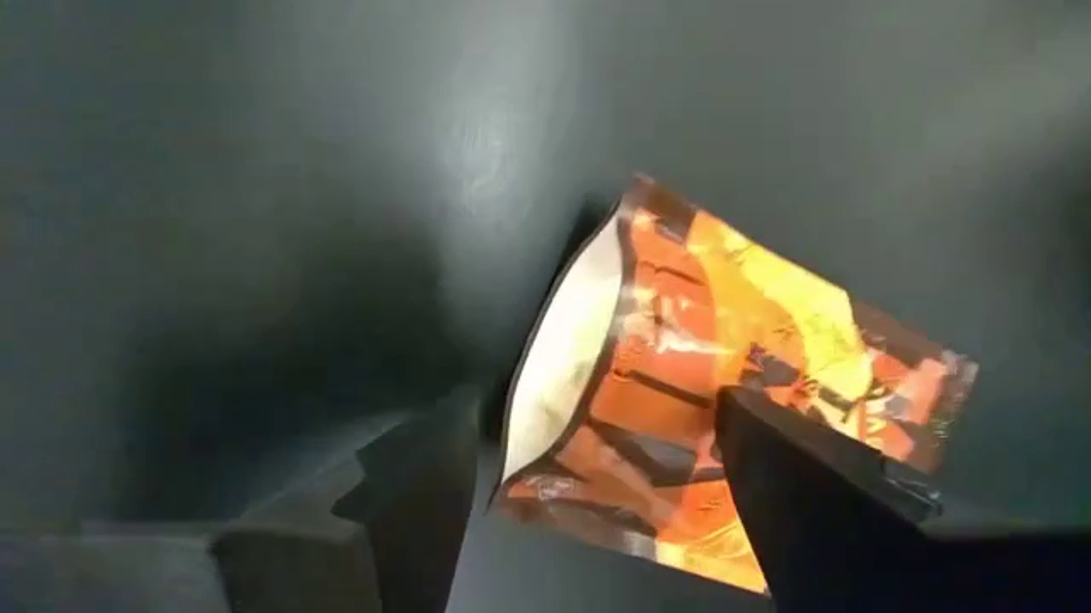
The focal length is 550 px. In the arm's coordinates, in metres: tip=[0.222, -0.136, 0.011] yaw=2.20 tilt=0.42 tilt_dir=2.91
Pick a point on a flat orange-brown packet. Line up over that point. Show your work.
Flat orange-brown packet: pixel (665, 366)
Going straight down, the gripper lands at: (601, 408)
Offset right in the image ~ 0.009 m
Offset up in the image ~ 0.009 m
Image right, in the arm's axes = (cos(yaw), sin(yaw)) = (cos(2.20), sin(2.20)) = (-0.589, 0.808)
Image up, in the arm's axes = (-sin(yaw), cos(yaw)) = (-0.808, -0.589)
Move = offset right * image right + offset up * image up = 0.009 * (-0.589, 0.808) + 0.009 * (-0.808, -0.589) = (-0.013, 0.002) m
New position = tip + move = (0.222, -0.136) + (-0.013, 0.002) = (0.209, -0.134) m
Distance to move = sqrt((-0.013)**2 + 0.002**2) = 0.013 m
Lined up already (within 0.02 m)? 0.013 < 0.02, so yes
